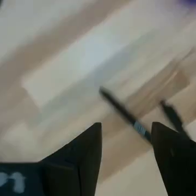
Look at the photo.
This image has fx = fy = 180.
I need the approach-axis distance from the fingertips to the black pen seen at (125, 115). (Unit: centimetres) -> 11.3 cm
